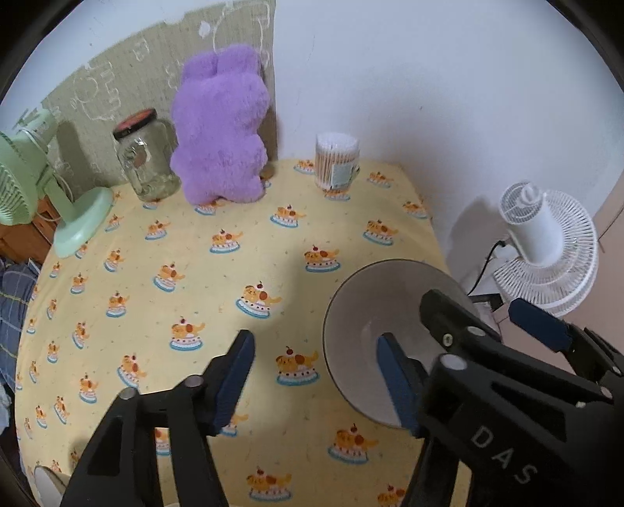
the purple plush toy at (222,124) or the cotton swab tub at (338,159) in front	the purple plush toy
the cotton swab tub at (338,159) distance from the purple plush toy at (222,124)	0.149 m
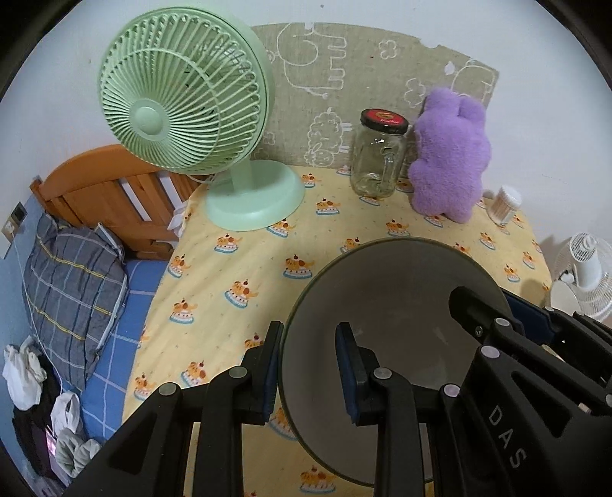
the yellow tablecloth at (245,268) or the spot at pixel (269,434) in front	the spot at pixel (269,434)
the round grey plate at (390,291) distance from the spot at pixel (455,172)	0.281 m
